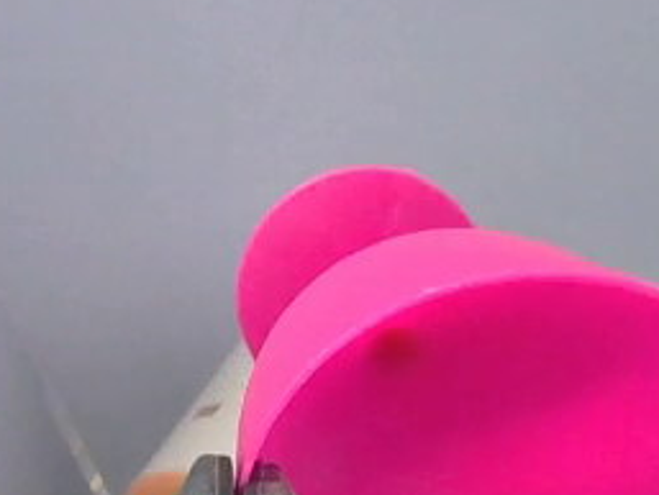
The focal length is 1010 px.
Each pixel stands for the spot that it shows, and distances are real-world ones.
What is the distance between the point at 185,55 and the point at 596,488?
19.99 inches

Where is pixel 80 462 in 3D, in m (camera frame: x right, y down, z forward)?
(-0.211, 0.182, 0.825)

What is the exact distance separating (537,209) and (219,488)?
609 millimetres

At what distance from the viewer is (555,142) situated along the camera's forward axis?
689 mm

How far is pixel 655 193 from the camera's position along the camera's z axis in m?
0.717

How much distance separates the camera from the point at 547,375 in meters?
0.173

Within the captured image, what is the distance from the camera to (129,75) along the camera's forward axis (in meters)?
0.638

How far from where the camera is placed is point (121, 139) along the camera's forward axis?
2.181 feet

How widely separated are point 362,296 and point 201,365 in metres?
0.650

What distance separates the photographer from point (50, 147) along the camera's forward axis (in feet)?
2.175

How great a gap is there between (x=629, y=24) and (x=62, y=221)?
39.1cm

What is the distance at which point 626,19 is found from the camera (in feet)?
2.101

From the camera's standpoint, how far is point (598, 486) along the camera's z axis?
0.557 ft

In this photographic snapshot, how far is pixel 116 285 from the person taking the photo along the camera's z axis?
73.5 cm

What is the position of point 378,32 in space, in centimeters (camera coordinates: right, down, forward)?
(2.8, -13.0, 63.5)

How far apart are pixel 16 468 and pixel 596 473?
1.999 ft

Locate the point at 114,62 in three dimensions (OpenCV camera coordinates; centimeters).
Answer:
(-13.5, -11.4, 63.3)

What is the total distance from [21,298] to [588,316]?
63.4cm
